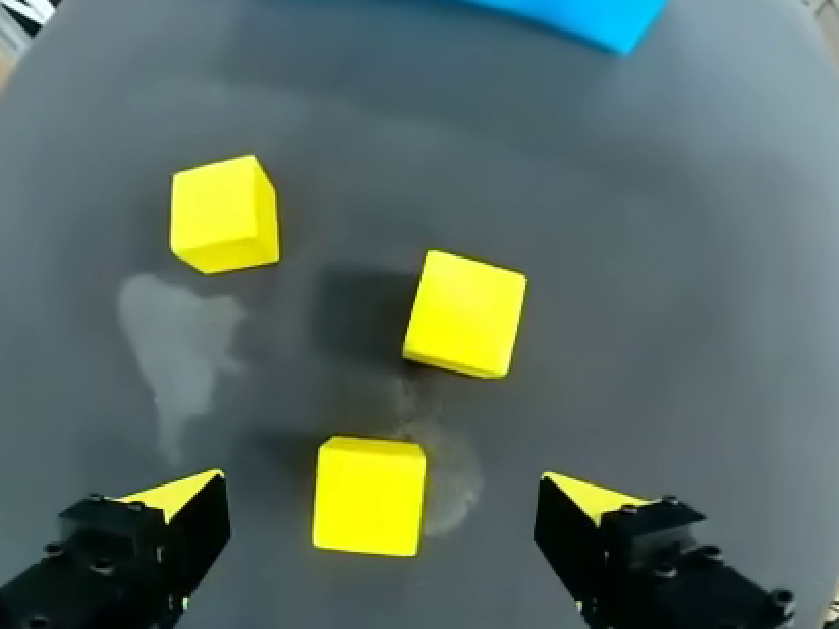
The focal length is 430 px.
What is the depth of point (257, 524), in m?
0.14
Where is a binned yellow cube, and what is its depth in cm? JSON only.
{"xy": [467, 312], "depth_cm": 12.0}
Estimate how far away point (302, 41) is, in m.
0.17
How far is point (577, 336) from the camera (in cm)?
14.7
